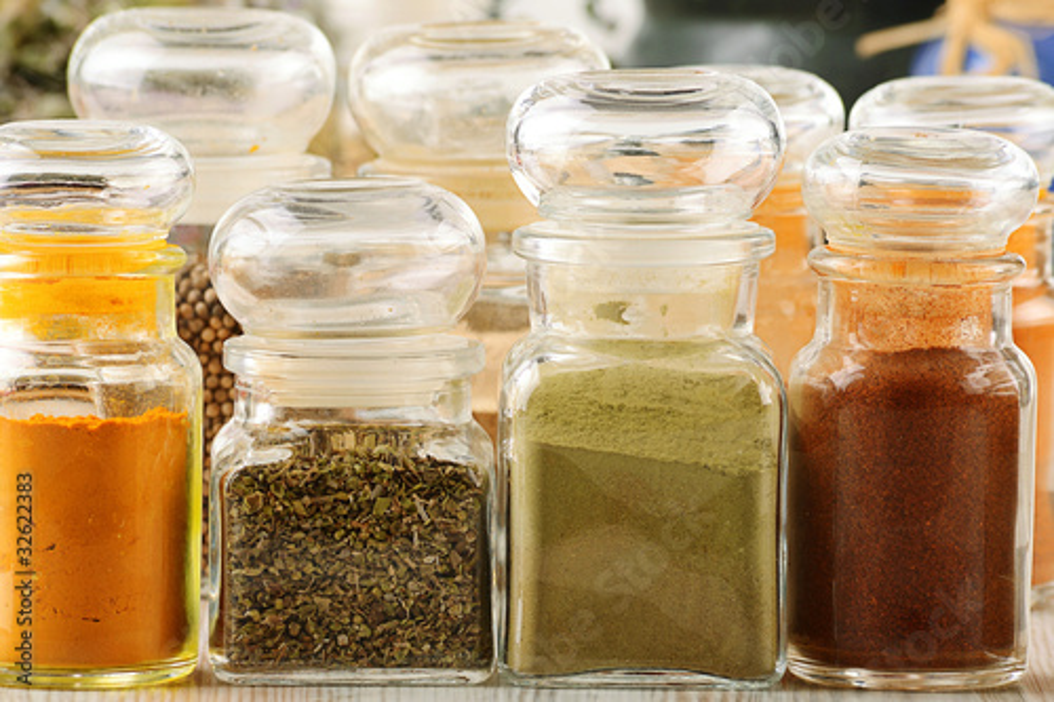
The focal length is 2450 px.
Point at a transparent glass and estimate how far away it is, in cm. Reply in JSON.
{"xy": [641, 393], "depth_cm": 41.8}
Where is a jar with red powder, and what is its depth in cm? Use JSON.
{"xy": [913, 418], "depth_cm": 42.1}
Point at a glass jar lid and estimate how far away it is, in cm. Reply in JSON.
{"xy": [646, 146], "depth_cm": 41.9}
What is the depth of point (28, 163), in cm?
42.4
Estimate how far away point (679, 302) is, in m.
0.424
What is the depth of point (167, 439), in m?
0.430
